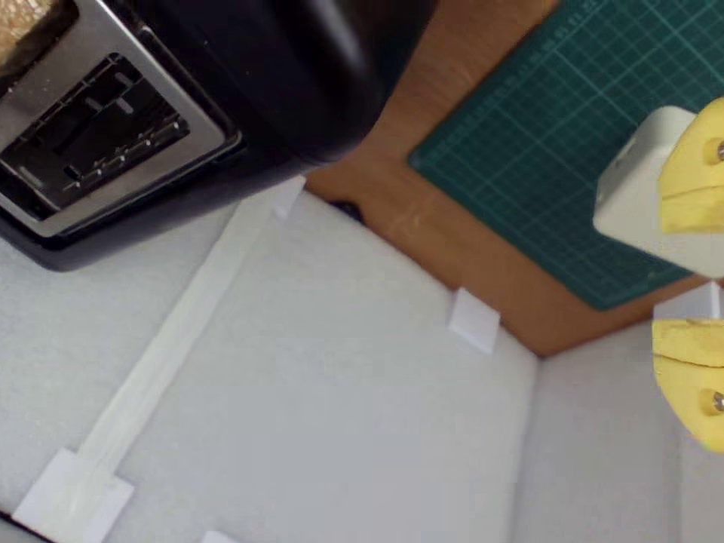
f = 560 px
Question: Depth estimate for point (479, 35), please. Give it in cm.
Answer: 53 cm

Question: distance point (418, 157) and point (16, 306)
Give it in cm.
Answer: 44 cm

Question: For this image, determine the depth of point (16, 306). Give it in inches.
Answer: 19 in

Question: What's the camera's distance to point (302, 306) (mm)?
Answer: 672 mm

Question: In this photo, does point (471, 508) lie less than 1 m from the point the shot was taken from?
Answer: yes

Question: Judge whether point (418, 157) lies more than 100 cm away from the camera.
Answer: no

